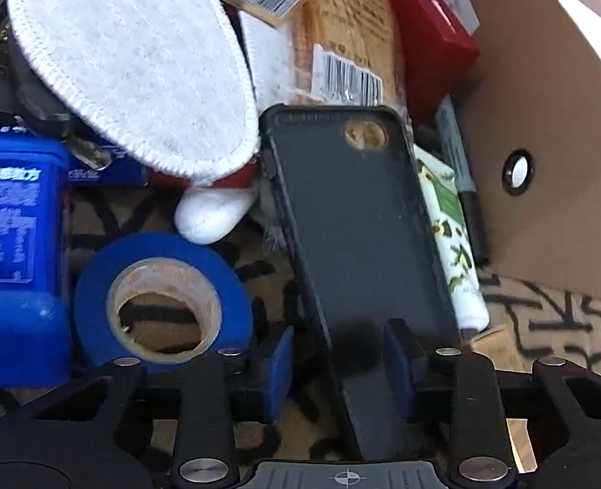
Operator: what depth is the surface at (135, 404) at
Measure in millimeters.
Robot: Around 85 millimeters.
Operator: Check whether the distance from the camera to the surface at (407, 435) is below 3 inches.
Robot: nope
